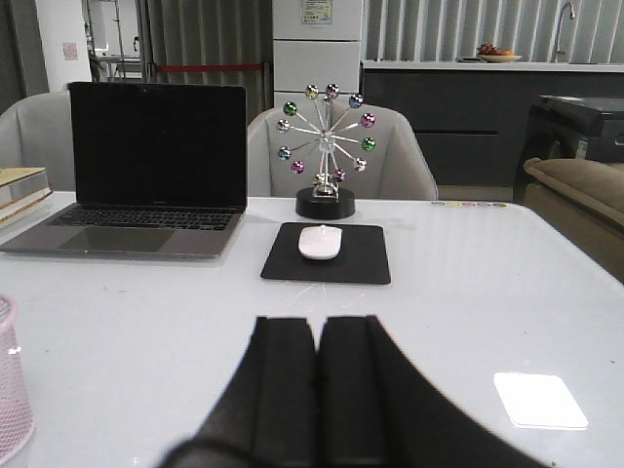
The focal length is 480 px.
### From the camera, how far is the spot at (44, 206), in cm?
84.7 cm

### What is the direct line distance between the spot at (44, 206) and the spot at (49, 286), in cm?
33.4 cm

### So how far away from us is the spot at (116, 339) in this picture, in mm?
470 mm

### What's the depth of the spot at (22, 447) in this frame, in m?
0.343 m

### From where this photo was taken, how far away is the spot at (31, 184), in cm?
78.9 cm

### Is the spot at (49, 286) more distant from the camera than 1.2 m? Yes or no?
no

